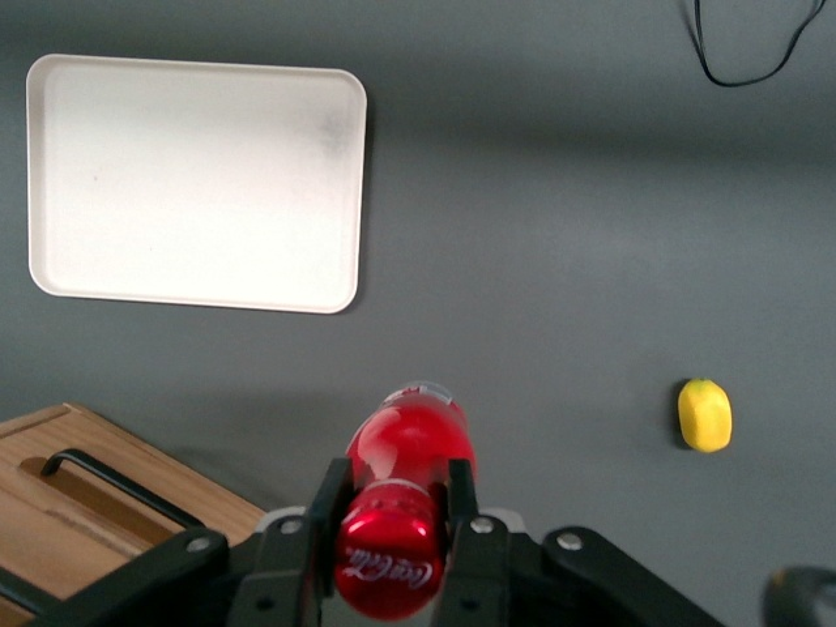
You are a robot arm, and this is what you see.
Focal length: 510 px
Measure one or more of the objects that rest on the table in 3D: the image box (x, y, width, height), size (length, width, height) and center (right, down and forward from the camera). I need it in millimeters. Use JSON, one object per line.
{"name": "yellow lemon", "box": [678, 379, 55, 74], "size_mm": [76, 45, 49], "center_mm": [313, 110, 555]}

